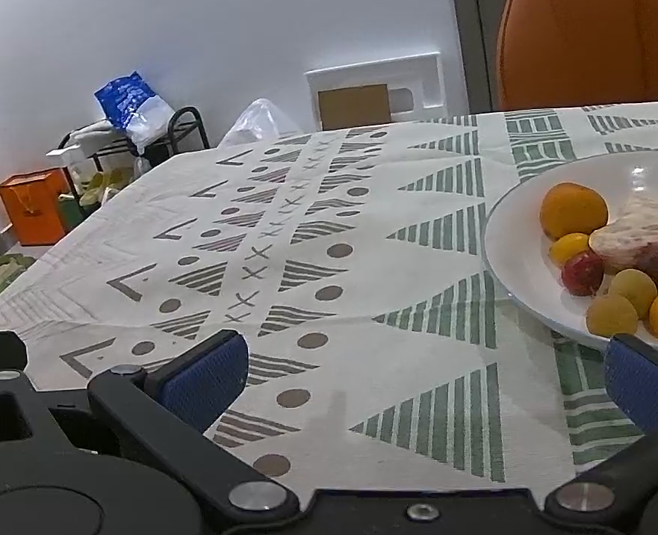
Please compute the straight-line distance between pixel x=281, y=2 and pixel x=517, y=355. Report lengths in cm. approx 173.2 cm
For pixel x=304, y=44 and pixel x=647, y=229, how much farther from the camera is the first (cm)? 148.6 cm behind.
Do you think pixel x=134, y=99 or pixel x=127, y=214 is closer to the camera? Pixel x=127, y=214.
